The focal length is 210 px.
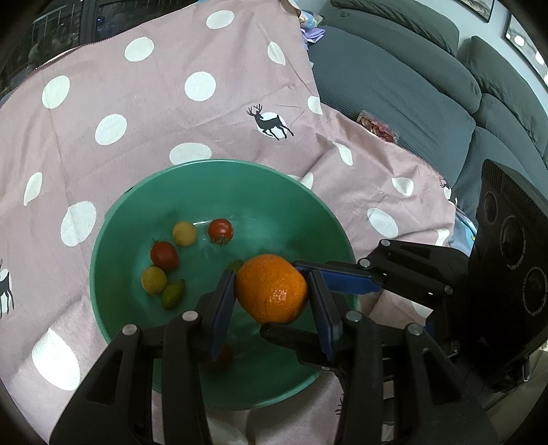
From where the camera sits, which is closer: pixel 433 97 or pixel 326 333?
pixel 326 333

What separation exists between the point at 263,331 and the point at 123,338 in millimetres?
67

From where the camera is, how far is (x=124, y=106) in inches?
11.03

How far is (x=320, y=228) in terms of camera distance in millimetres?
195

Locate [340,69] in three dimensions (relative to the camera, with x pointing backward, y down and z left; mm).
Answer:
(-483, -466, -200)

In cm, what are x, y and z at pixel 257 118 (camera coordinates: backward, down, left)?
(-40.7, -22.4, 3.6)

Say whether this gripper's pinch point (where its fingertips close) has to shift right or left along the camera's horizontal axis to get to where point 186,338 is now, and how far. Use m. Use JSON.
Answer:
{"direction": "left", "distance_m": 0.031}

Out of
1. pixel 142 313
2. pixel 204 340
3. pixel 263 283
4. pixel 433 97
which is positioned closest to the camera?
pixel 204 340

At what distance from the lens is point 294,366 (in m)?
0.13

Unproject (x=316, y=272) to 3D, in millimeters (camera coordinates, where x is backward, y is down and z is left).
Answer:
(-112, 27, -23)

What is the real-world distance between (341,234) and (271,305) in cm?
10.0

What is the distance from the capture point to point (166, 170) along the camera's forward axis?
171 millimetres

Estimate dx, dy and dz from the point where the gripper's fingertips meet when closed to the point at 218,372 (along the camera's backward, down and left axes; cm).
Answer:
(-0.6, 8.7, 4.6)

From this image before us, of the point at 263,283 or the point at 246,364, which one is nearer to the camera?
the point at 263,283

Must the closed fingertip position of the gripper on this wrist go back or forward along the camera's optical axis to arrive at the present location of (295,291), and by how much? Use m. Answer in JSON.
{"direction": "back", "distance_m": 0.028}

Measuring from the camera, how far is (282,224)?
0.758 ft

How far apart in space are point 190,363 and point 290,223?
0.18 meters

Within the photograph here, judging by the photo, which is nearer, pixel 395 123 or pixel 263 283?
pixel 263 283

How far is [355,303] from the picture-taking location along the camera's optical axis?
0.446 ft

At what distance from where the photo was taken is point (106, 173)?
9.40 inches

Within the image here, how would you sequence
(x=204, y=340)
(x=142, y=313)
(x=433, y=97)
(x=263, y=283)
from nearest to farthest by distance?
(x=204, y=340)
(x=263, y=283)
(x=142, y=313)
(x=433, y=97)

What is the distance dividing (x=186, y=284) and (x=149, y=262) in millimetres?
44

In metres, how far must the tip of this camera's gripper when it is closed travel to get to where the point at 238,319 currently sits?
0.09

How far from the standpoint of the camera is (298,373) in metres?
0.11

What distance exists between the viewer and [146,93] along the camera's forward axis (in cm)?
29.9

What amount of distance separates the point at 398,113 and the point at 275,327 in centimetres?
63.0

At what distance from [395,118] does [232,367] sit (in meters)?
0.65
